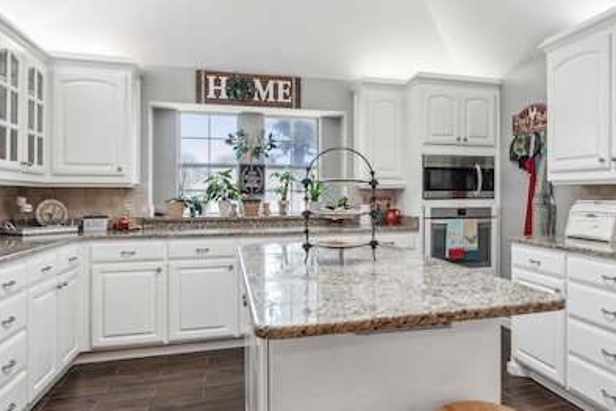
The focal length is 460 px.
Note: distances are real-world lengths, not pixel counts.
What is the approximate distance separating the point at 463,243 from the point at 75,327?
3.03 metres

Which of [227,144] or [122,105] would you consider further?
[227,144]

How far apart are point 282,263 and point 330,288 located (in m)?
0.56

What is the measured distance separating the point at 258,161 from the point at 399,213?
1.45 meters

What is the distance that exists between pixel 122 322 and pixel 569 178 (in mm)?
3306

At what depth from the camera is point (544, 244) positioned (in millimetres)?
2535

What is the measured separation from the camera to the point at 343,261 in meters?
1.96

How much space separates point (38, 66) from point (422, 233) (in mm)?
3170

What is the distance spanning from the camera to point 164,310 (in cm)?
365

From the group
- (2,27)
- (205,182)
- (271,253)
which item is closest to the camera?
(271,253)

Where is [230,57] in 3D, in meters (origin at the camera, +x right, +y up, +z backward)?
(-0.67, 1.36, -4.29)

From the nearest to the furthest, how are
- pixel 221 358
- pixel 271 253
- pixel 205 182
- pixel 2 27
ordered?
pixel 271 253, pixel 2 27, pixel 221 358, pixel 205 182

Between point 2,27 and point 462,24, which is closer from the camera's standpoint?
point 2,27

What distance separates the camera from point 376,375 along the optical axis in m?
1.31

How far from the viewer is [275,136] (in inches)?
182

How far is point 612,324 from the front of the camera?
6.88 ft

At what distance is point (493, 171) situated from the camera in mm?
4044

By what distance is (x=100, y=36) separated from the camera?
4.03 meters

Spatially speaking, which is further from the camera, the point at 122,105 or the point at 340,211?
the point at 122,105

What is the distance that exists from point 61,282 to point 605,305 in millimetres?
3215

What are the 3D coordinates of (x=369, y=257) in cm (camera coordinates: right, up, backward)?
(31, -25, -218)

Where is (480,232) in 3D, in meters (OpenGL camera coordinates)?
(1.59, -0.24, -4.00)

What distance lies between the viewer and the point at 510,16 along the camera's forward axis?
134 inches
